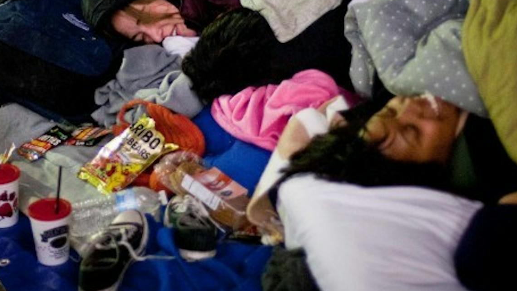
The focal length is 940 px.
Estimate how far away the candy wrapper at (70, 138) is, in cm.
246.7
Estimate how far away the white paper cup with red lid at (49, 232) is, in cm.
203.3
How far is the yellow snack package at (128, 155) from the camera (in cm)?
229.7
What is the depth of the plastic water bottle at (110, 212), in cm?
219.1
